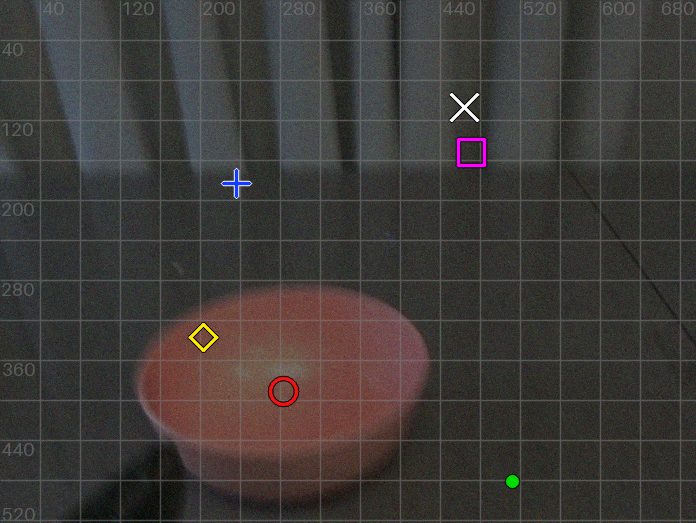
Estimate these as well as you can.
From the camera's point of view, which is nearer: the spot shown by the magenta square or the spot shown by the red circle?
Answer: the spot shown by the red circle
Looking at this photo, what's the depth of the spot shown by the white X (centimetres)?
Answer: 68.9 cm
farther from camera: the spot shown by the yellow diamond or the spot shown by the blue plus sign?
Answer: the spot shown by the blue plus sign
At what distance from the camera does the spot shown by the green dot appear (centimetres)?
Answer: 29.3 cm
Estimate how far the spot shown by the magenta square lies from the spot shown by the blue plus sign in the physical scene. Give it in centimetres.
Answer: 25.4 cm
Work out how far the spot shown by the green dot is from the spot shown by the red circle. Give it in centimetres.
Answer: 13.4 cm
